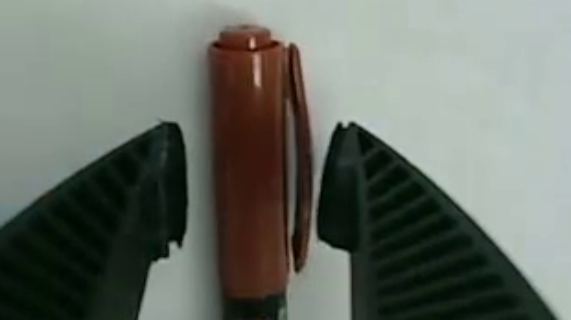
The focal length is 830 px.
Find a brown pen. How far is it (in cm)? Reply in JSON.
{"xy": [256, 76], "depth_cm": 13.3}
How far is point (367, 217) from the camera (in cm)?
11.4
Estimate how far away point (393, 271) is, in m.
0.104
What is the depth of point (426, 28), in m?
0.140
